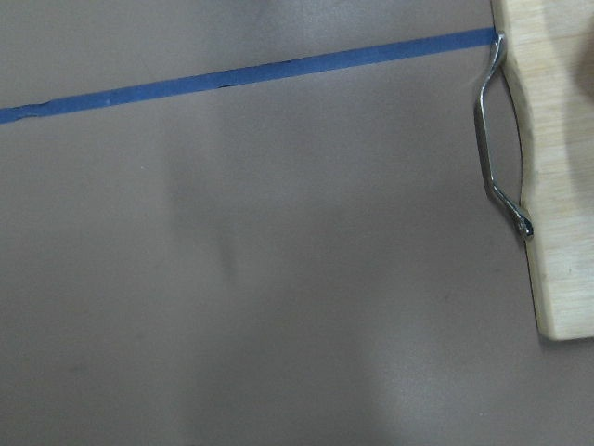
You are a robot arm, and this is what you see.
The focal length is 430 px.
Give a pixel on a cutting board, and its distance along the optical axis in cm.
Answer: (557, 187), 23.8 cm
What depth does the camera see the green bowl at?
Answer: no green bowl visible
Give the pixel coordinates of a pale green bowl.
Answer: not in view
